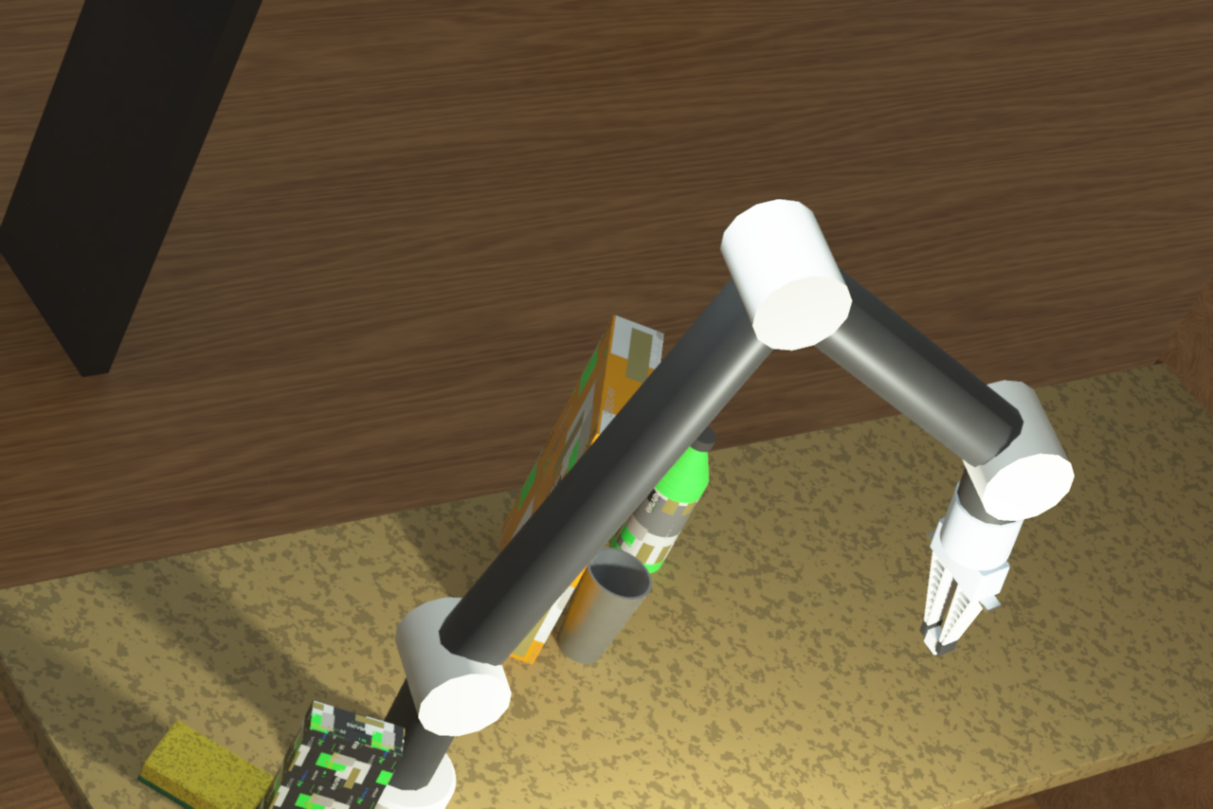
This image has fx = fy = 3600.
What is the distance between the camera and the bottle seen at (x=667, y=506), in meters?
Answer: 3.82 meters
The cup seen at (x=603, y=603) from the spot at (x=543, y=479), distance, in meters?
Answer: 0.14 meters
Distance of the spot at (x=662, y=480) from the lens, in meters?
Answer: 3.81 meters
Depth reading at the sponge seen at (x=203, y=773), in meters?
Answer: 3.39 meters
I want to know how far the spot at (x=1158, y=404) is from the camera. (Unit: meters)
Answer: 4.50 meters
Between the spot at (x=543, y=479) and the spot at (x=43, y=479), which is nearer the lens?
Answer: the spot at (x=543, y=479)
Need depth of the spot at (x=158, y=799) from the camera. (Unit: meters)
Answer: 3.38 meters
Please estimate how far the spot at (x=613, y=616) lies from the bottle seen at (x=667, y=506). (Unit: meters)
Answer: 0.18 meters
